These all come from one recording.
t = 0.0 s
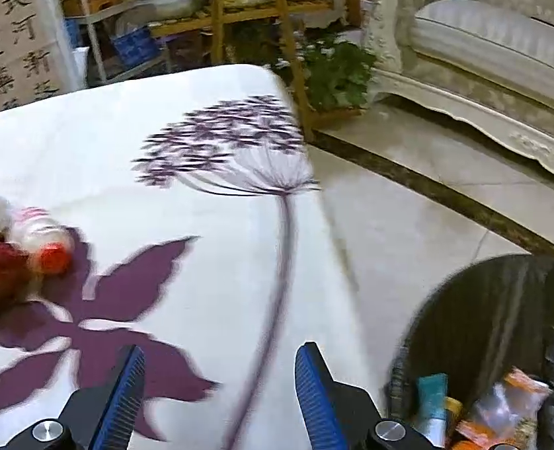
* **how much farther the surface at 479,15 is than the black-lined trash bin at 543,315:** 86 centimetres
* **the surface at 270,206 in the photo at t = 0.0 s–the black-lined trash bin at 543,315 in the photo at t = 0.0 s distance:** 26 centimetres
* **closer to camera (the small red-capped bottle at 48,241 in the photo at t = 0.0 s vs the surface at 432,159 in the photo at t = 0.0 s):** The small red-capped bottle at 48,241 in the photo at t = 0.0 s
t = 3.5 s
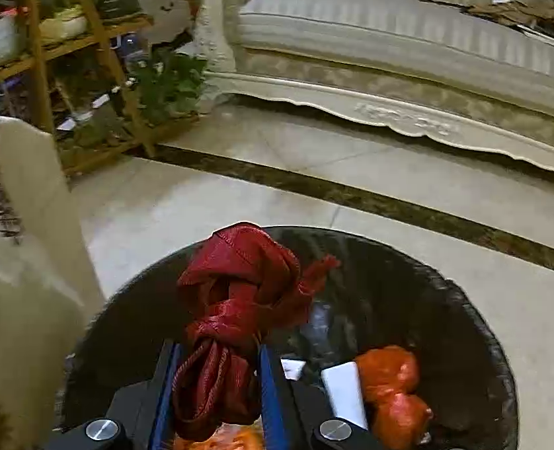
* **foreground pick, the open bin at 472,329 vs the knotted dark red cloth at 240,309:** The knotted dark red cloth
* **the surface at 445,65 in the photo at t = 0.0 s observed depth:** 127 centimetres
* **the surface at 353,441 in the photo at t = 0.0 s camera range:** 8 centimetres
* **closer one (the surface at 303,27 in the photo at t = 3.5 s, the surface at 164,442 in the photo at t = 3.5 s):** The surface at 164,442 in the photo at t = 3.5 s
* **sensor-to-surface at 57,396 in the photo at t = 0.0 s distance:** 13 centimetres
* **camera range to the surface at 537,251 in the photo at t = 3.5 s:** 105 centimetres
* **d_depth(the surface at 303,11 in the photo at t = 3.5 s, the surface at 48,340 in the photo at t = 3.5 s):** 98 centimetres
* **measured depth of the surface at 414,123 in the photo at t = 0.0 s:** 149 centimetres
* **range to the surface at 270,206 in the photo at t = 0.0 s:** 21 centimetres
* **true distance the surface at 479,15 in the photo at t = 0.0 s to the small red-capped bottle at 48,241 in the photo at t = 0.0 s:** 146 centimetres
